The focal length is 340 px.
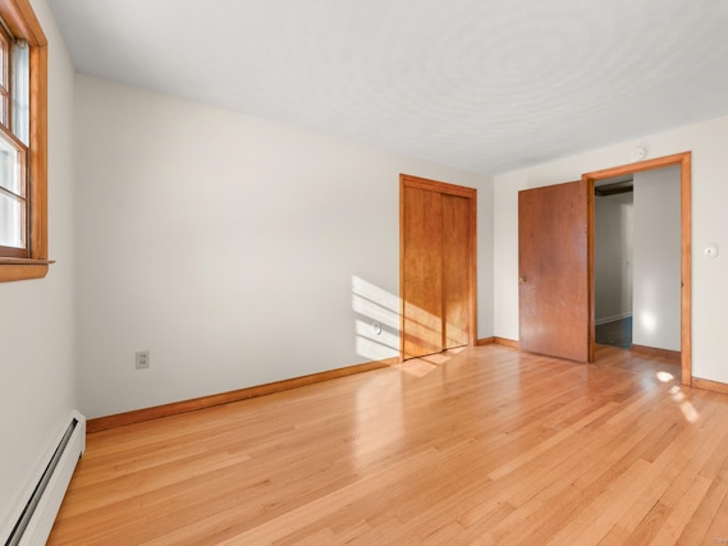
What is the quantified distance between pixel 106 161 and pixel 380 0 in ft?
6.44

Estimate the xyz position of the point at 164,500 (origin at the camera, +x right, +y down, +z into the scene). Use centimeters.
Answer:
(-91, 104, 158)

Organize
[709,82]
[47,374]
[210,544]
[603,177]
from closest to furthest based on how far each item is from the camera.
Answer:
[210,544]
[47,374]
[709,82]
[603,177]

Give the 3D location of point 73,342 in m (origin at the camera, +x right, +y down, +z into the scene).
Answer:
(-1.76, 0.42, 2.11)

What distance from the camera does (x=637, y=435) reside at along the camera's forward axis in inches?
81.5

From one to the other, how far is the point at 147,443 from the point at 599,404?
3.14 metres

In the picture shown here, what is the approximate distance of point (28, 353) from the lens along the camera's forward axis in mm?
1340

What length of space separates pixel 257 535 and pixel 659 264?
4.93 m

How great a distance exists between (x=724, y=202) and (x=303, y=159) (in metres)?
3.62

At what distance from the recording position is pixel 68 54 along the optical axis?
6.58 feet

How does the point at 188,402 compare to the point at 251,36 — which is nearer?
the point at 251,36

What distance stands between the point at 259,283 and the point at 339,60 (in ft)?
5.66

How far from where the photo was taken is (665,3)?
1576mm

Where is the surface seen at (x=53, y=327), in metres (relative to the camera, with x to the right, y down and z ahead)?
(-1.49, 0.26, 1.67)

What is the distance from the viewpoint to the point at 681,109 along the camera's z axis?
8.66 ft

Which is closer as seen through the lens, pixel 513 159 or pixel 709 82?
pixel 709 82

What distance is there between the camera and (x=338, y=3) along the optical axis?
5.37ft

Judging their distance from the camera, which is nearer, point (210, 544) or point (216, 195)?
point (210, 544)

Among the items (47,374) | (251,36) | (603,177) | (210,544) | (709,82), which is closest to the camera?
(210,544)

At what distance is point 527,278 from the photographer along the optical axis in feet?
13.8

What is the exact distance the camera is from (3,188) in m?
1.25

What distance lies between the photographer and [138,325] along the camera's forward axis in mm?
2364

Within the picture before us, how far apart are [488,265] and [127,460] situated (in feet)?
13.9
